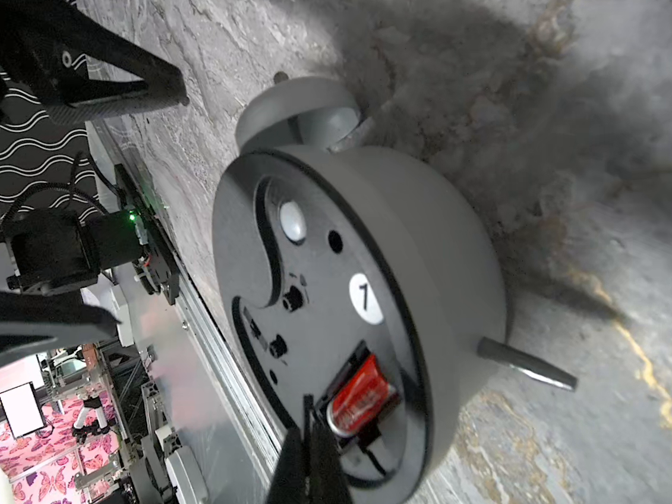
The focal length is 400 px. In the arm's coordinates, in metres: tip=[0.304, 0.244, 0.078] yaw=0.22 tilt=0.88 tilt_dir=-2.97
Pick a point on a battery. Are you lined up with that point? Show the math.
Battery: at (359, 393)
Spot straight below the gripper: (387, 396)
Offset right in the picture: about -0.010 m
Offset up in the picture: about -0.006 m
Picture right, in the arm's axes = (cos(yaw), sin(yaw)) = (cos(0.22), sin(0.22)) = (0.976, 0.218)
Picture up, in the arm's axes = (-sin(yaw), cos(yaw)) = (-0.218, 0.976)
Move = offset right * picture right + offset up * picture up = -0.010 * (0.976, 0.218) + (-0.006) * (-0.218, 0.976) = (-0.008, -0.008) m
New position = tip + move = (0.304, 0.244) + (-0.008, -0.008) = (0.296, 0.236) m
Distance to move = sqrt((-0.008)^2 + (-0.008)^2) = 0.011 m
Lined up (within 0.02 m)? 0.011 < 0.02, so yes
